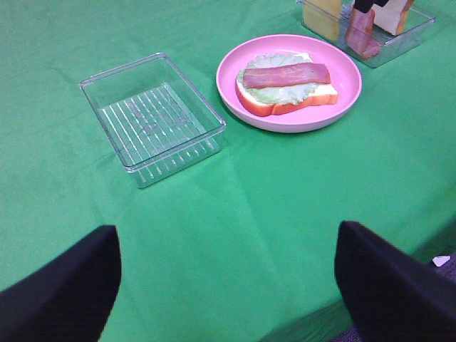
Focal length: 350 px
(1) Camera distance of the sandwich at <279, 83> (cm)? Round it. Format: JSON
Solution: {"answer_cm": 51}
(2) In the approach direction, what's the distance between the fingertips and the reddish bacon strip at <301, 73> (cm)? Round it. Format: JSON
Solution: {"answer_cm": 42}
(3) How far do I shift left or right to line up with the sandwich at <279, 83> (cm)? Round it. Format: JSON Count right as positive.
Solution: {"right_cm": 8}
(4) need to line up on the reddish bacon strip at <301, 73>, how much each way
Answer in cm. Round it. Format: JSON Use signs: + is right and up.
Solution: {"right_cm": 12, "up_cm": 0}
